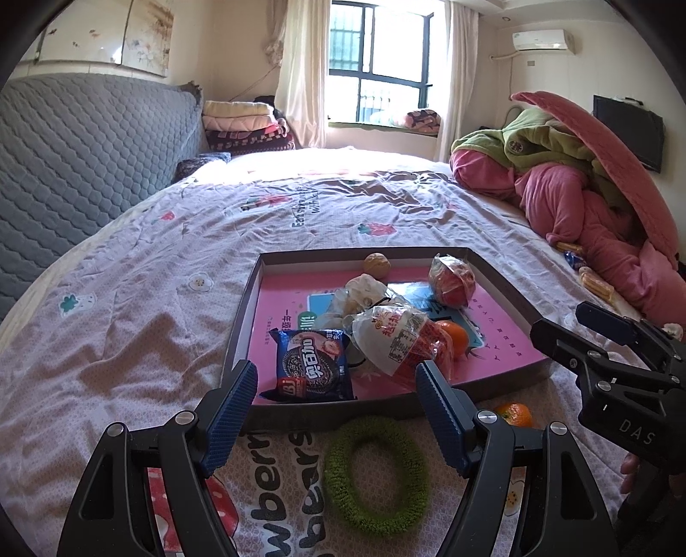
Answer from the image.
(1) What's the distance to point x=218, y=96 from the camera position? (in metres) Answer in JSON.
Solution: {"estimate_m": 1.854}
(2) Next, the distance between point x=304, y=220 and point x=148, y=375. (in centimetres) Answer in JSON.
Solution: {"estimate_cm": 38.2}
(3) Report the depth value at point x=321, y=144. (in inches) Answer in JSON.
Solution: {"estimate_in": 91.0}
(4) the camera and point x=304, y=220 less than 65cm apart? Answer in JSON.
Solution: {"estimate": true}
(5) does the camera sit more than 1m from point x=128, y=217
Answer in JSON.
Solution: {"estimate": false}
